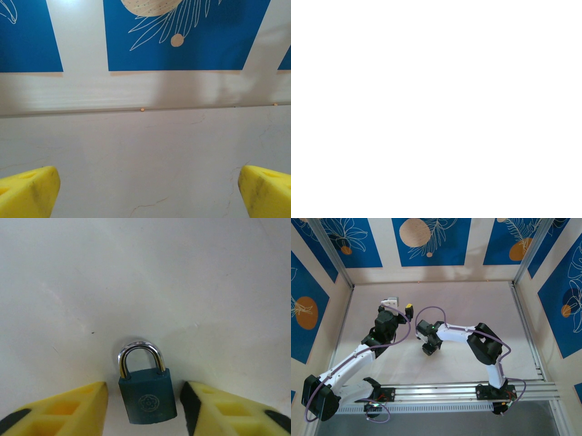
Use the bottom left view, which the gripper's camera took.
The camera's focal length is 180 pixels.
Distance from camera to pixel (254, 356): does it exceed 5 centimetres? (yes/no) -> Yes
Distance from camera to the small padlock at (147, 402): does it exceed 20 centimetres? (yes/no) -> No
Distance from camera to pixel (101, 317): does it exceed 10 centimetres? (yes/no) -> No
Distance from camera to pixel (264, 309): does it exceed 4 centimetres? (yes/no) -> Yes
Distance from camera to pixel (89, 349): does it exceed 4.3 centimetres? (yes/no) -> Yes
